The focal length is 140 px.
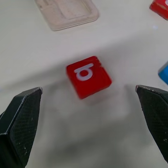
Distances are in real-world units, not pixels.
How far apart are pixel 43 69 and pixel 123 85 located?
0.07 m

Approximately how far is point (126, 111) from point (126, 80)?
3.0 cm

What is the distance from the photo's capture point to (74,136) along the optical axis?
0.346ft

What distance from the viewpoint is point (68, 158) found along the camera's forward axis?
9.7 cm

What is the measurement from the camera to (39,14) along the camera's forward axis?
0.15 meters

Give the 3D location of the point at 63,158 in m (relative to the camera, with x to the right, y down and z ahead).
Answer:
(-0.014, 0.053, 0.096)

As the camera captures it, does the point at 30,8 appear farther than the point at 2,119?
Yes

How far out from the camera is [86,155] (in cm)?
10.1

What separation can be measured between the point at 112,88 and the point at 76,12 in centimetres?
10.3

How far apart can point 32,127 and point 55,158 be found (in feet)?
0.10

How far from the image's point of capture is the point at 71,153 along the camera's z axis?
0.10 m

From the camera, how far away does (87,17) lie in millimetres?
164

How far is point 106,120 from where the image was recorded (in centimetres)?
11.4

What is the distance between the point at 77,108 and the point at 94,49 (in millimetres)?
66

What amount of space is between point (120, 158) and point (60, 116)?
0.06 m

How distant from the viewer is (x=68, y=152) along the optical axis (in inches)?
3.89

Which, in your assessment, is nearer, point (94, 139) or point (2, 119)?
point (2, 119)

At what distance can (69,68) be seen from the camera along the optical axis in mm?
122

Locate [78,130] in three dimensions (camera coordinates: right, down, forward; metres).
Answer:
(-0.005, 0.037, 0.108)

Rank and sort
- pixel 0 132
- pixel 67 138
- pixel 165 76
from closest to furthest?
pixel 0 132, pixel 67 138, pixel 165 76

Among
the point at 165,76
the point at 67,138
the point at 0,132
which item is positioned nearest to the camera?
the point at 0,132

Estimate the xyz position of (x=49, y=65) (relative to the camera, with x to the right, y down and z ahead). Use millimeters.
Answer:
(-33, -18, 130)

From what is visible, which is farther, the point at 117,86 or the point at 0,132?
the point at 117,86
